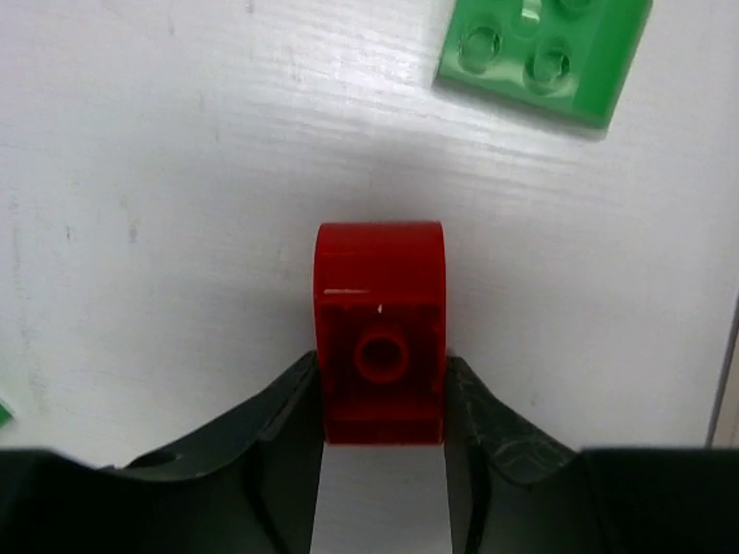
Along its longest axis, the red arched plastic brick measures 2.2 inches.
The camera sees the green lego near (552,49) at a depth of 4.5 inches.
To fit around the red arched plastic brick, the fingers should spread 1.2 inches.
